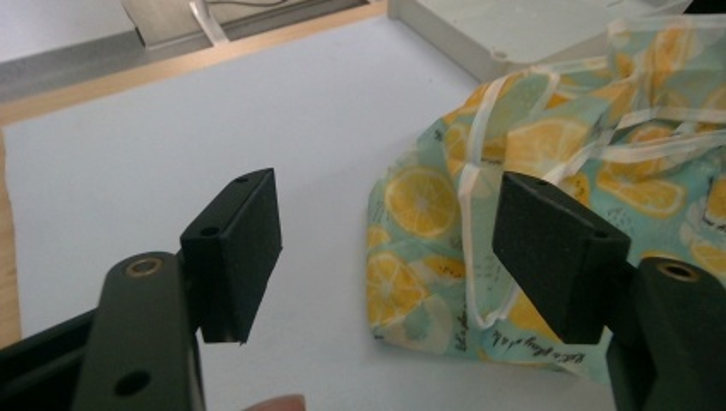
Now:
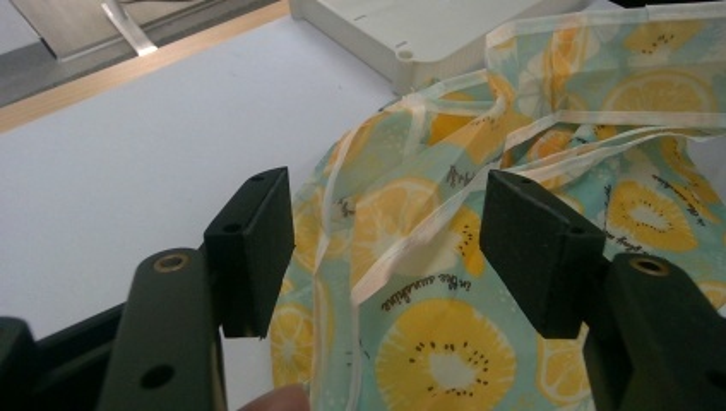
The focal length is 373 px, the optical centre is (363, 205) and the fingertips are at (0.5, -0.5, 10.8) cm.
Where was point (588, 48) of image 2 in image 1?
[691, 49]
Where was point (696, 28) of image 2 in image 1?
out of view
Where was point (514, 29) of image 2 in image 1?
[626, 25]
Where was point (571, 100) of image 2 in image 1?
[670, 96]
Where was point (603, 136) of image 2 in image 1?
[705, 131]
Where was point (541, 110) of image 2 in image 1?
[640, 103]
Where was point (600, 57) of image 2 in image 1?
[703, 58]
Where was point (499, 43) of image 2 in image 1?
[619, 32]
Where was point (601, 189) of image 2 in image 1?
[704, 178]
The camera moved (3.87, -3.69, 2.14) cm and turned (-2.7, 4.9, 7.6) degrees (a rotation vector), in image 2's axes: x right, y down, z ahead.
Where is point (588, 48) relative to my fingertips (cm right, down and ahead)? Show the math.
In image 1: (691, 49)
Lens distortion: small
With the camera's turn undone = (691, 49) rotated by (2.7, -4.9, -7.6) degrees = (622, 0)
Parallax in y = 0 - 48 = -48 px
Pixels from centre = 0 - 205 = -205 px
Depth = (focal length × move down - pixels from centre × move ahead) / parallax = (373 × (-3.69) - (-205) × 2.14) / (-48) = (-1376.37 - (-438.7)) / (-48) = -937.67 / (-48) = 19.5 cm
Right of the camera ≈ 11.9 cm
Down from the camera ≈ -8.3 cm
Offset = (right, down, depth) - fingertips = (11.9, -8.3, 19.5) - (0.5, -0.5, 10.8) = (11.4, -7.8, 8.7) cm
Is that point where the fingertips would close? no
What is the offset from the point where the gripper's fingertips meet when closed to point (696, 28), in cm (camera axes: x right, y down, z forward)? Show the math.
In image 1: out of view, so can't triangulate
Estimated depth ≈ 18.4 cm
Right of the camera = (x - centre x) × depth / focal length = (696 - 363) × 18.4 / 373 = 16.4 cm
Down from the camera = (y - centre y) × depth / focal length = (28 - 205) × 18.4 / 373 = -8.7 cm
Offset = (right, down, depth) - fingertips = (16.4, -8.7, 18.4) - (0.5, -0.5, 10.8) = (15.9, -8.2, 7.6) cm
Is that point where the fingertips would close? no
